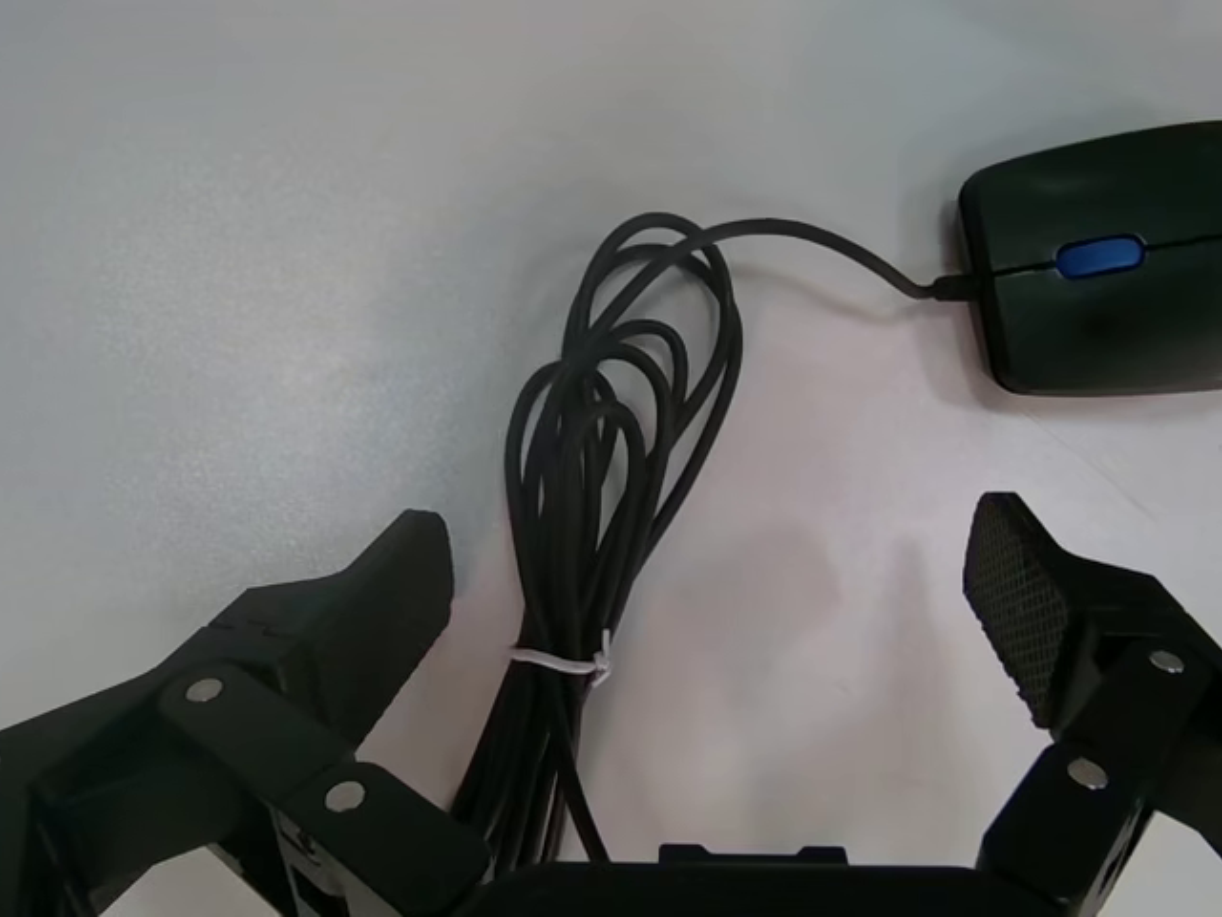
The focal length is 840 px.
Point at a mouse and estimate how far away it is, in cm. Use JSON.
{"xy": [1167, 243], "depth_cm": 18.0}
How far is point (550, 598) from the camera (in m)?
0.167
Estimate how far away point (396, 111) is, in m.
0.170
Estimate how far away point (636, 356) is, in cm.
17.1
